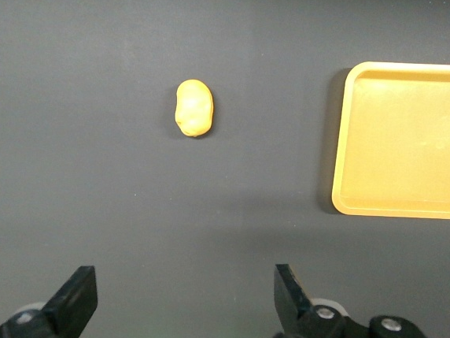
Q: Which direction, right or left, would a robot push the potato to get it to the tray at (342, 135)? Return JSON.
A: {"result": "right"}
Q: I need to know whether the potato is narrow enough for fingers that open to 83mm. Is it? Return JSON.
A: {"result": true}
